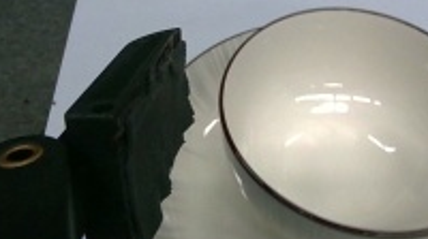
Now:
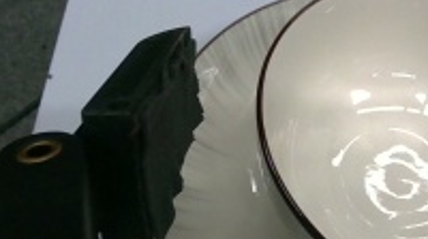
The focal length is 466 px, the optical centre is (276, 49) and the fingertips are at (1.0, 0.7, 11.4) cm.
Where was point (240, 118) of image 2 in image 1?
[207, 130]
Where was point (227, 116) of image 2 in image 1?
[200, 127]
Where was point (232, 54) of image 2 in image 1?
[203, 75]
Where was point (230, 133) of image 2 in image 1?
[198, 145]
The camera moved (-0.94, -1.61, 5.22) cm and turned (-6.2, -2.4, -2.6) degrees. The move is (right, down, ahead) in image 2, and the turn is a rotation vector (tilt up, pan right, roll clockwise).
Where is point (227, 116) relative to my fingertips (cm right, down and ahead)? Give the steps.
Same point in image 1: (200, 127)
Lens distortion: small
Corrected for the turn = (200, 127) rotated by (6.2, 2.4, 2.6) degrees = (218, 73)
Shift in y = 73 − 116 = -43 px
Pixels from centre = 73 − 49 = 24 px
Depth = (focal length × move down − pixels from centre × move ahead) / shift = (466 × (-1.61) − 24 × 5.22) / (-43) = (-750.26 − 125.28) / (-43) = -875.54 / (-43) = 20.4 cm
Right of the camera = (x − centre x) × depth / focal length = (227 − 276) × 20.4 / 466 = -2.1 cm
Down from the camera = (y − centre y) × depth / focal length = (116 − 49) × 20.4 / 466 = 2.9 cm
Offset = (right, down, depth) − fingertips = (-2.1, 2.9, 20.4) − (1.0, 0.7, 11.4) = (-3.1, 2.2, 9.0) cm
Is that point where the fingertips would close? no
